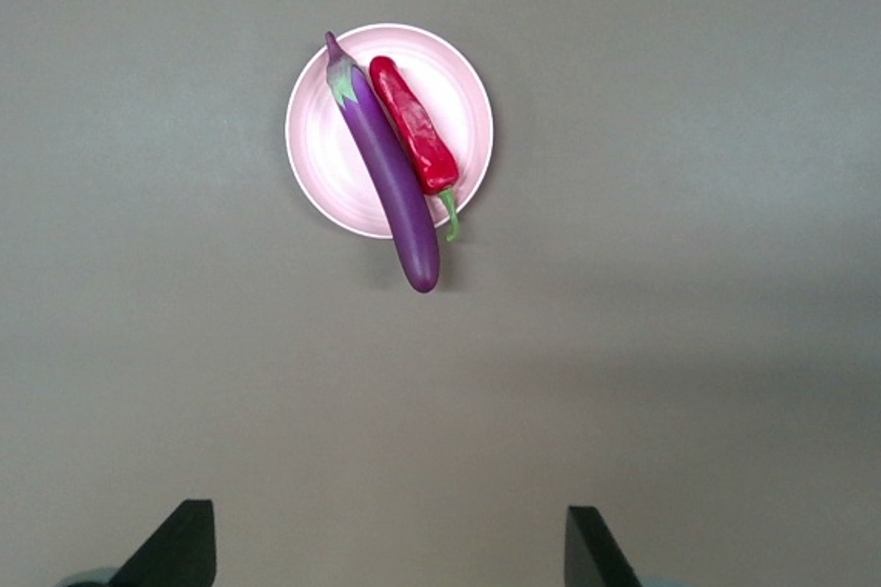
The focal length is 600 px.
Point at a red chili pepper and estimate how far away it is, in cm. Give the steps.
Location: (435, 165)
Endpoints: (382, 56), (456, 213)
Apparent span = √((456 - 382)² + (213 - 56)²) = 174 px
True span ≈ 15.7 cm
Depth = focal length · true span / apparent span = 600 · 15.7 / 174 = 54.1 cm
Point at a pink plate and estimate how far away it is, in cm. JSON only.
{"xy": [328, 170], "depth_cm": 59.5}
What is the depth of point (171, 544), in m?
0.126
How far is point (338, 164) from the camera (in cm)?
59.4
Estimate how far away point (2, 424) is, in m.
0.660
